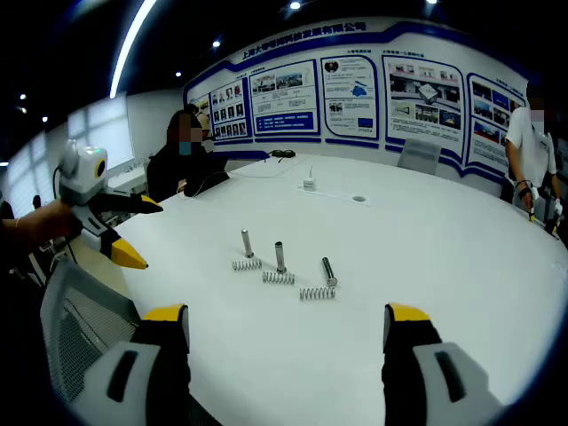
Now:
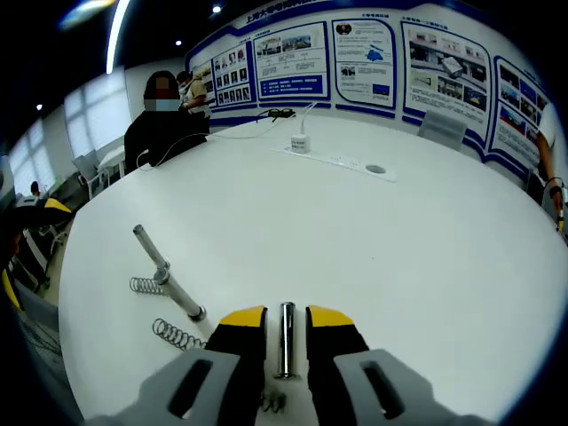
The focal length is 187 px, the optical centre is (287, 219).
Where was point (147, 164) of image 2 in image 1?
[182, 194]
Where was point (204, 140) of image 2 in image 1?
[227, 177]
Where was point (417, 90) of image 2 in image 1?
[397, 119]
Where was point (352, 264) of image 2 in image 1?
[349, 245]
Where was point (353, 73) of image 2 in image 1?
[340, 108]
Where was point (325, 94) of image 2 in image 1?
[315, 130]
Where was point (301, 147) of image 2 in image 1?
[310, 187]
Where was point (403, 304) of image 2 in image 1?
[375, 258]
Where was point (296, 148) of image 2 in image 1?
[307, 187]
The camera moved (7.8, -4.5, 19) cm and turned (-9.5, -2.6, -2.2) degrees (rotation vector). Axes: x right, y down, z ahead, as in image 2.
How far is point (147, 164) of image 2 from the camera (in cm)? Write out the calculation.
In image 1: (182, 194)
Lens distortion: too large to triangulate
Estimated depth ≈ 51.8 cm
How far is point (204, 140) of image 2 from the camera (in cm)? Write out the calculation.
In image 1: (227, 177)
Lens distortion: too large to triangulate
Estimated depth ≈ 60.7 cm
